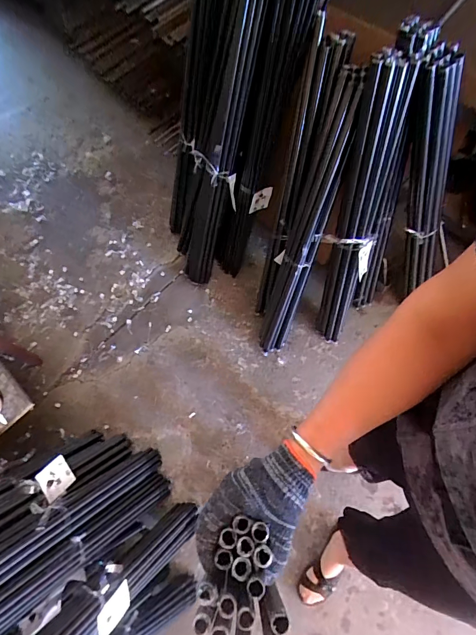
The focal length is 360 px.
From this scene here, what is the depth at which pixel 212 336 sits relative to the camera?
134.1cm

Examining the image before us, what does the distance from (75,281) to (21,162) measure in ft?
2.18

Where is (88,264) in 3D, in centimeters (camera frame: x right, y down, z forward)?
(-60.5, -21.5, 144.1)

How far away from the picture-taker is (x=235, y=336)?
1348mm

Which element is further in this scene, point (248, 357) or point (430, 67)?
point (248, 357)

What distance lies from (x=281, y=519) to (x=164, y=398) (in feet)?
3.14

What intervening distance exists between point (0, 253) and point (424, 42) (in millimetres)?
1534

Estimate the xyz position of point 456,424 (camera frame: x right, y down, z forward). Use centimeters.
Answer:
(19.2, 9.4, 31.3)

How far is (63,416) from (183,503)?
502mm

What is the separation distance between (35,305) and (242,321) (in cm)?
81.8

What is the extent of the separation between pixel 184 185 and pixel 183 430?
864 millimetres

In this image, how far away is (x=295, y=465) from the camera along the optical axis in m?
0.38

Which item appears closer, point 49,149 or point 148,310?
point 148,310

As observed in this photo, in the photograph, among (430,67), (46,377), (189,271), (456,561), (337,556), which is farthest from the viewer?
(189,271)

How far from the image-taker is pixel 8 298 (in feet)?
4.62

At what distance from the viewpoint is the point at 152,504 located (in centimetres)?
111.5

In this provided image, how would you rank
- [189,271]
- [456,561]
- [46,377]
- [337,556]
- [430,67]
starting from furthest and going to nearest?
[189,271] > [46,377] > [337,556] > [430,67] > [456,561]

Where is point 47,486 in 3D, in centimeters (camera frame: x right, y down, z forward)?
(-46.7, 41.4, 87.5)

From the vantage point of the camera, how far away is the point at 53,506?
84.5 cm

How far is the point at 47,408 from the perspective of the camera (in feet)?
4.03

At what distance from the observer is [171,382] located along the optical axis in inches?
50.59

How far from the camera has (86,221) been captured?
1500mm

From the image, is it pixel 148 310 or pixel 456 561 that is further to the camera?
pixel 148 310
